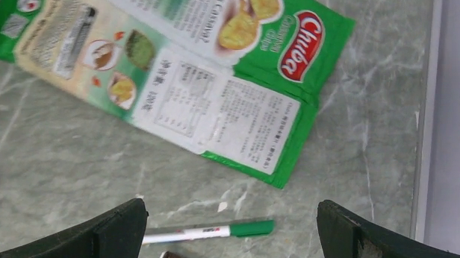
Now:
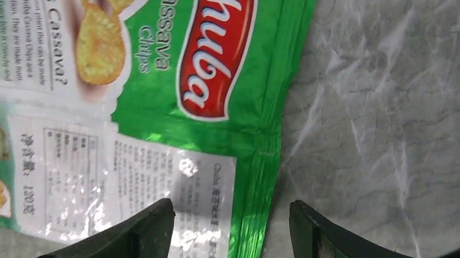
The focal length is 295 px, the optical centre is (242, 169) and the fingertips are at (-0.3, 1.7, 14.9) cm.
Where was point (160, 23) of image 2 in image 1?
[280, 31]
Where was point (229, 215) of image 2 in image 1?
[287, 133]
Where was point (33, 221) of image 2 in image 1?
[146, 116]
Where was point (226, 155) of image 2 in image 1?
[296, 100]
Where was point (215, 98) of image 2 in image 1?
[298, 71]
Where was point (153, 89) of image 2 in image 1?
[265, 59]
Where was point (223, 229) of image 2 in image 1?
[281, 141]
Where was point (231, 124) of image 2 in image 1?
[302, 86]
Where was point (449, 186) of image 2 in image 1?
[383, 144]
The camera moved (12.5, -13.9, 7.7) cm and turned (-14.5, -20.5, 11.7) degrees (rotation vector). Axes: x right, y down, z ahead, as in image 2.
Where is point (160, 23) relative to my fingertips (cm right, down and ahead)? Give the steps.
In image 1: (280, 31)
Lens distortion: small
Corrected for the turn = (280, 31) rotated by (14.5, 20.5, -11.7) degrees = (368, -119)
Disparity in x = 368 - 160 = 208 px
Pixels from centre = 368 - 242 = 126 px
Depth = (focal length · move right - pixels from centre · move ahead) / disparity = (295 · 12.5 - 126 · 7.7) / 208 = (3687.5 - 970.2) / 208 = 2717.3 / 208 = 13.1 cm
Right of the camera = (x - centre x) · depth / focal length = (160 - 242) · 13.1 / 295 = -3.6 cm
Down from the camera = (y - centre y) · depth / focal length = (23 - 169) · 13.1 / 295 = -6.5 cm
From the fingertips = (right, down, depth) - fingertips = (-3.6, -6.5, 13.1) - (-0.3, 1.7, 14.9) = (-3.3, -8.2, -1.8) cm
If I closed now, would that point be between the fingertips? no
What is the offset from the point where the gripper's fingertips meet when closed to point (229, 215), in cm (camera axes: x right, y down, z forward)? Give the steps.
In image 1: (287, 133)
Lens distortion: small
Corrected for the turn = (287, 133) rotated by (14.5, 20.5, -11.7) degrees = (396, 19)
Disparity in y = 19 - 215 = -196 px
Pixels from centre = 19 - 169 = -150 px
Depth = (focal length · move down - pixels from centre · move ahead) / disparity = (295 · (-13.9) - (-150) · 7.7) / (-196) = (-4100.5 - (-1155)) / (-196) = -2945.5 / (-196) = 15.0 cm
Right of the camera = (x - centre x) · depth / focal length = (229 - 242) · 15.0 / 295 = -0.7 cm
Down from the camera = (y - centre y) · depth / focal length = (215 - 169) · 15.0 / 295 = 2.3 cm
From the fingertips = (right, down, depth) - fingertips = (-0.7, 2.3, 15.0) - (-0.3, 1.7, 14.9) = (-0.4, 0.6, 0.1) cm
If I closed now, would that point be between the fingertips? yes
